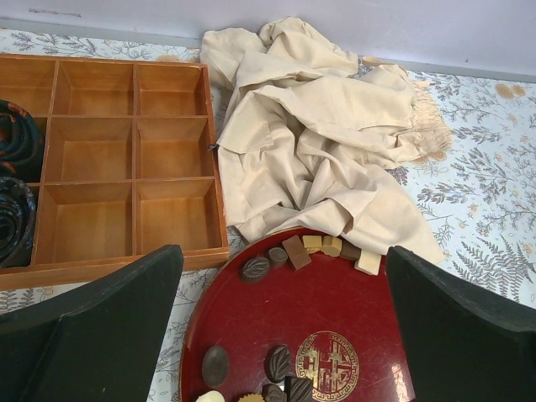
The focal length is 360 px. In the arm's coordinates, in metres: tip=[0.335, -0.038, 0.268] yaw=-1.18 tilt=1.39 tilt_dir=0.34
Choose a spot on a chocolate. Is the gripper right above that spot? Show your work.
Chocolate: pixel (278, 355)
Where the gripper would land: (228, 344)
Offset right in the picture ≈ 0.051 m
Offset up in the picture ≈ -0.010 m
Picture right, in the arm's axes = (cos(yaw), sin(yaw)) = (cos(-1.18), sin(-1.18)) = (0.381, -0.925)
Picture up, in the arm's axes = (-sin(yaw), cos(yaw)) = (0.925, 0.381)
Move = offset right × picture right + offset up × picture up = 0.051 × (0.381, -0.925) + (-0.010) × (0.925, 0.381) = (0.010, -0.051) m
Target = tip + move = (0.335, -0.038) + (0.010, -0.051) = (0.345, -0.089) m
Length of the move = √(0.010² + (-0.051)²) = 0.052 m
Lined up (within 0.02 m)? 0.052 ≥ 0.02, so no
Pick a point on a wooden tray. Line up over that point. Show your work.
Wooden tray: pixel (128, 187)
Where the gripper would land: (228, 344)
Offset right in the picture ≈ -0.119 m
Offset up in the picture ≈ 0.144 m
Picture right, in the arm's axes = (cos(yaw), sin(yaw)) = (cos(-1.18), sin(-1.18)) = (0.381, -0.925)
Picture up, in the arm's axes = (-sin(yaw), cos(yaw)) = (0.925, 0.381)
Move = offset right × picture right + offset up × picture up = -0.119 × (0.381, -0.925) + 0.144 × (0.925, 0.381) = (0.088, 0.165) m
Target = tip + move = (0.335, -0.038) + (0.088, 0.165) = (0.423, 0.127) m
Length of the move = √(0.088² + 0.165²) = 0.187 m
Lined up already (within 0.02 m)? 0.187 ≥ 0.02, so no
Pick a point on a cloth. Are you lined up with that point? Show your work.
Cloth: pixel (323, 128)
Where the gripper would land: (228, 344)
Offset right in the picture ≈ 0.091 m
Offset up in the picture ≈ 0.244 m
Picture right, in the arm's axes = (cos(yaw), sin(yaw)) = (cos(-1.18), sin(-1.18)) = (0.381, -0.925)
Picture up, in the arm's axes = (-sin(yaw), cos(yaw)) = (0.925, 0.381)
Move = offset right × picture right + offset up × picture up = 0.091 × (0.381, -0.925) + 0.244 × (0.925, 0.381) = (0.260, 0.009) m
Target = tip + move = (0.335, -0.038) + (0.260, 0.009) = (0.595, -0.029) m
Length of the move = √(0.260² + 0.009²) = 0.260 m
Lined up (within 0.02 m)? 0.260 ≥ 0.02, so no
